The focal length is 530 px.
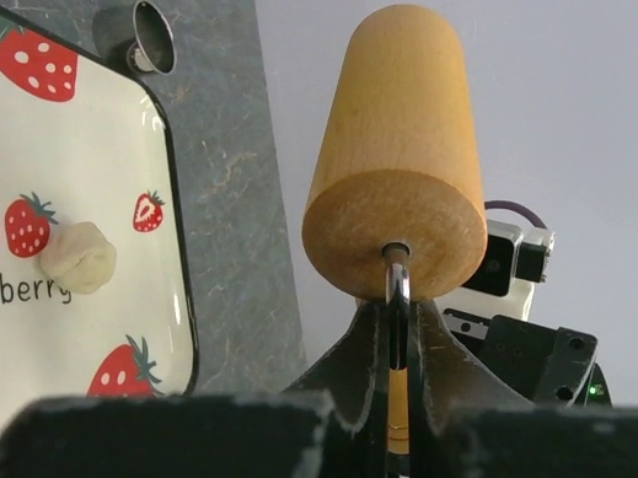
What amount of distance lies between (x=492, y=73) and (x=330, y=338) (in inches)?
18.64

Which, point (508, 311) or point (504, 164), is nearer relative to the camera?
point (508, 311)

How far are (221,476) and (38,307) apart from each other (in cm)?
34.8

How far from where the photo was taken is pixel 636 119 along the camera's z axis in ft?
2.33

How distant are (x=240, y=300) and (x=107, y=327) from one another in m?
0.23

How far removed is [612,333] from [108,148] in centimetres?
69.5

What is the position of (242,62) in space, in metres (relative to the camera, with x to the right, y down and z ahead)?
(-0.098, -0.237, 0.735)

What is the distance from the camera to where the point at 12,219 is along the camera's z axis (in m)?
0.34

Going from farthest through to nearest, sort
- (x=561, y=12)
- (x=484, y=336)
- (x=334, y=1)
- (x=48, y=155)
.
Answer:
(x=334, y=1) > (x=561, y=12) > (x=48, y=155) > (x=484, y=336)

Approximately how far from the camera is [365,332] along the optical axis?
0.11 m

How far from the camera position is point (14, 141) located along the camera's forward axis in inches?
13.59

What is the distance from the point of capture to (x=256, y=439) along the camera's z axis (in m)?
0.03

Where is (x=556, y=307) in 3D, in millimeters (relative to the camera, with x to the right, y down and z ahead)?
(355, 104, 752)

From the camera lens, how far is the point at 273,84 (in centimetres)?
85.3

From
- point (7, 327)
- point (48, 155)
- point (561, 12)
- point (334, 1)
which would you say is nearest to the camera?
point (7, 327)

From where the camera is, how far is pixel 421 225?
0.402 feet

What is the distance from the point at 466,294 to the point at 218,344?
0.981 ft

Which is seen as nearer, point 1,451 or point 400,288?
point 1,451

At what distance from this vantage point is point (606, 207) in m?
0.73

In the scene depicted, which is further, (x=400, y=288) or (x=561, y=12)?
(x=561, y=12)

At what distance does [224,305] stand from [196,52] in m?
0.28

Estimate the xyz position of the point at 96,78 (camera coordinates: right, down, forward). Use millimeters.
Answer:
(-158, -117, 415)

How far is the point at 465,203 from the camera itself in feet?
0.39
